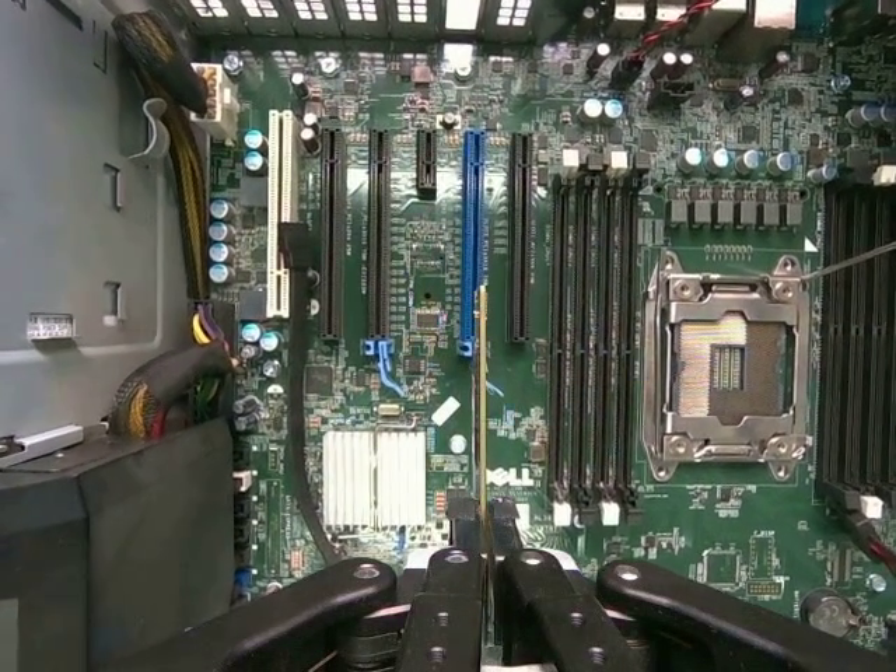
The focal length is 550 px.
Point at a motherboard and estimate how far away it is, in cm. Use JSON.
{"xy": [422, 252], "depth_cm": 24.3}
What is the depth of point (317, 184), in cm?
24.0
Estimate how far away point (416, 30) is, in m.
0.233
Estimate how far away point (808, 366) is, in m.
0.248
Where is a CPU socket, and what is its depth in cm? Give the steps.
Position in the image: (727, 367)
Endpoints: (725, 275), (726, 460)
Size in pixels = √((726 − 725)² + (460 − 275)²) = 185 px
Physical size ≈ 8.2 cm
Distance = focal length × physical size / size in pixels = 550 × 8.2 / 185 = 24.4 cm
